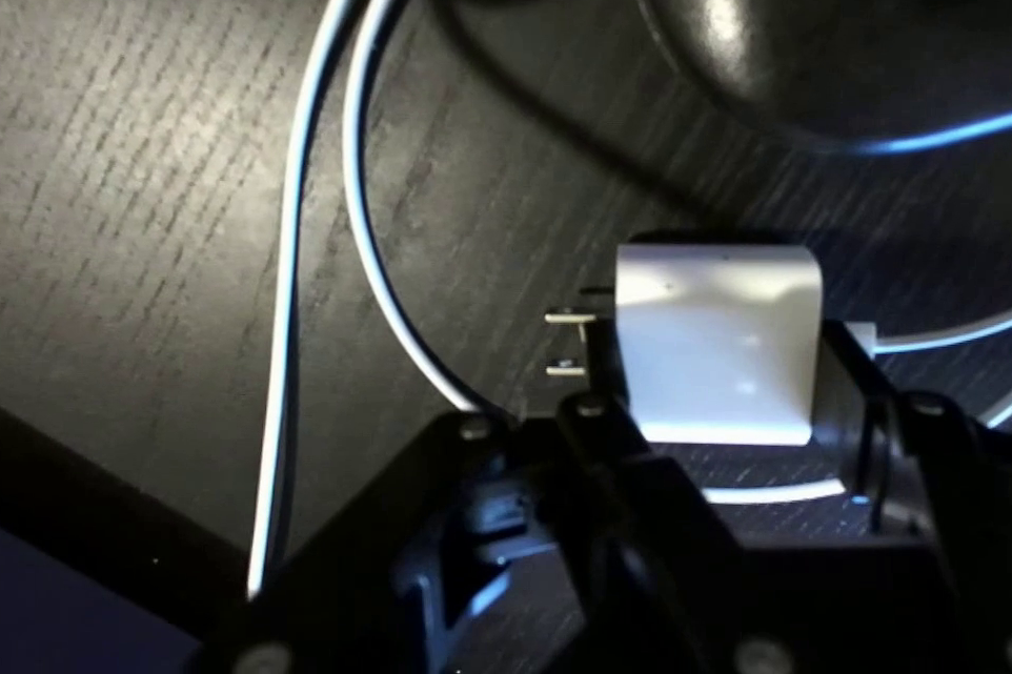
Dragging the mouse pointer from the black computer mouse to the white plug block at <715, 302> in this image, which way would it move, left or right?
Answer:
left
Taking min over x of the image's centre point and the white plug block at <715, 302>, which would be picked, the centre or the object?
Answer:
the centre
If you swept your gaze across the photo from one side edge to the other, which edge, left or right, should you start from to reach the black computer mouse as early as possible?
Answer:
right
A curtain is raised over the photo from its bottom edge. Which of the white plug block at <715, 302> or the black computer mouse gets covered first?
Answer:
the white plug block
